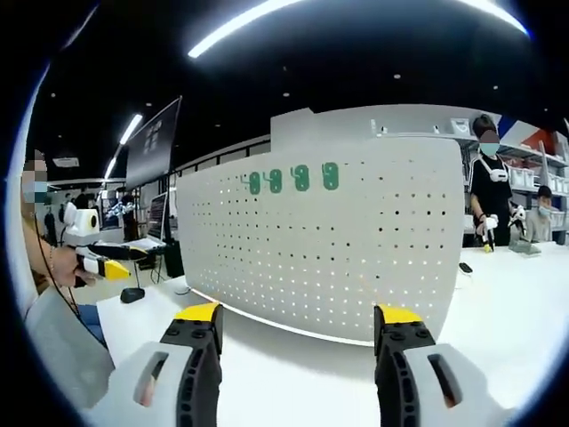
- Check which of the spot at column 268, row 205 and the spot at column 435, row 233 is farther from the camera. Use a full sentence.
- Checking the spot at column 268, row 205 against the spot at column 435, row 233, the farther from the camera turns out to be the spot at column 268, row 205.
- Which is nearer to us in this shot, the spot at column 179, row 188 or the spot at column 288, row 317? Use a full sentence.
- When the spot at column 179, row 188 and the spot at column 288, row 317 are compared by distance to the camera, the closer is the spot at column 288, row 317.
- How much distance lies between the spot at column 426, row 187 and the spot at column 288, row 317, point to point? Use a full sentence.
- The direct distance between the spot at column 426, row 187 and the spot at column 288, row 317 works out to 356 mm.
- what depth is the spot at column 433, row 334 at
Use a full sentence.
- The depth of the spot at column 433, row 334 is 227 mm.
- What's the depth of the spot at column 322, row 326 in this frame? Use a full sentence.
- Along the camera's viewing axis, the spot at column 322, row 326 is 327 mm out.
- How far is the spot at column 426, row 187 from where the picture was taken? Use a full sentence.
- The spot at column 426, row 187 sits 229 mm from the camera.
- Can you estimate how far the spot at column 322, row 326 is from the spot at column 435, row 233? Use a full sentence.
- As the crow flies, the spot at column 435, row 233 to the spot at column 322, row 326 is 268 mm.
